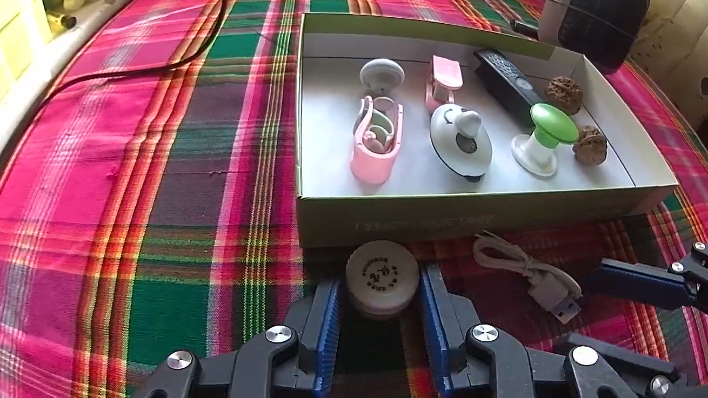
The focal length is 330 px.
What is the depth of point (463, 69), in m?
0.237
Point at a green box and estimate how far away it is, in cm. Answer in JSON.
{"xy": [433, 220], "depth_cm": 12.7}
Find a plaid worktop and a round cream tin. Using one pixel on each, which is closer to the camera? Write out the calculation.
Plaid worktop: at (109, 169), depth ≈ 13.7 cm
Round cream tin: at (382, 277), depth ≈ 11.1 cm
Comparison: 11.1 < 13.7
Closer to the camera: round cream tin
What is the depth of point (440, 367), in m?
0.072
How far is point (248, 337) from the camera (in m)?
0.109
